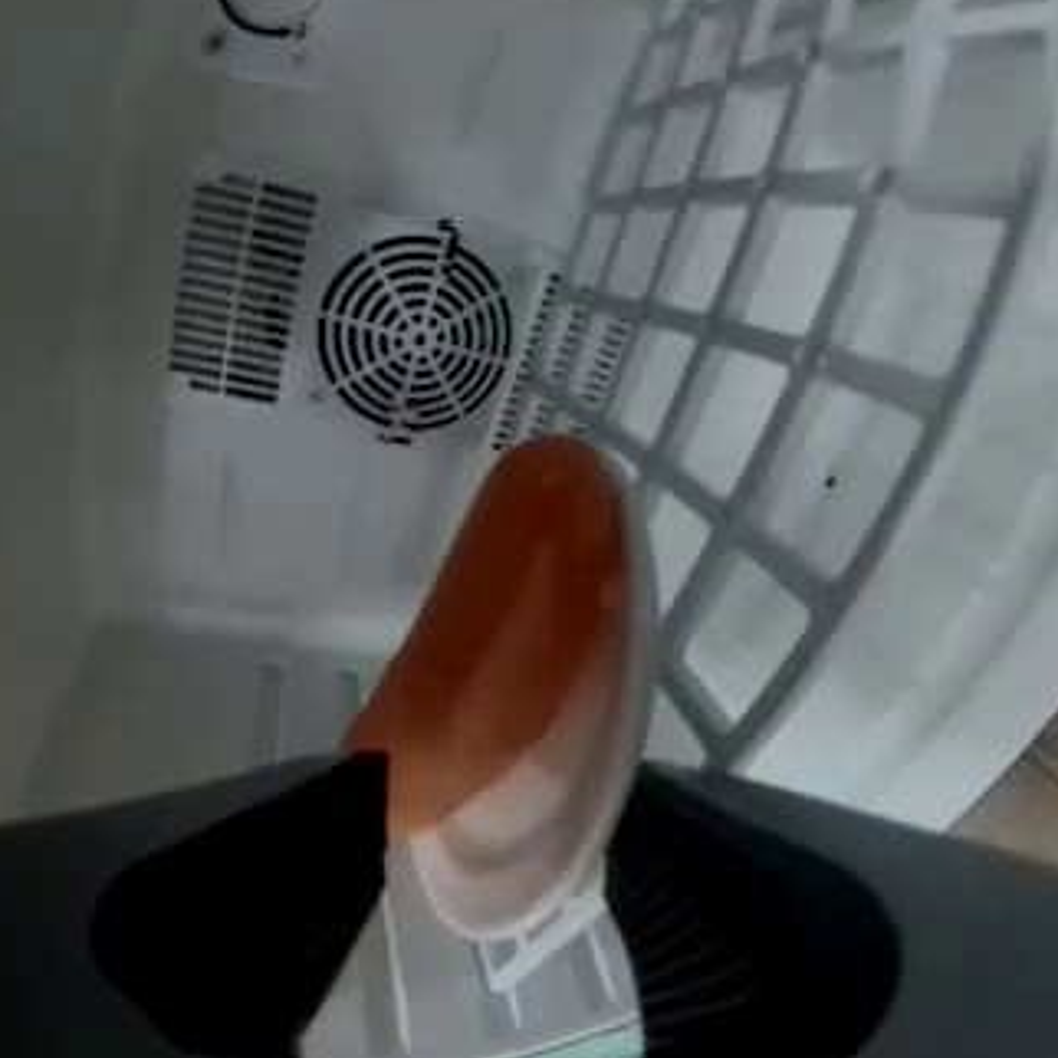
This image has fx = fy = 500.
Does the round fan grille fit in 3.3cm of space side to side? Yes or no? No
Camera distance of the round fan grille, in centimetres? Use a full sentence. The depth of the round fan grille is 19.0cm.
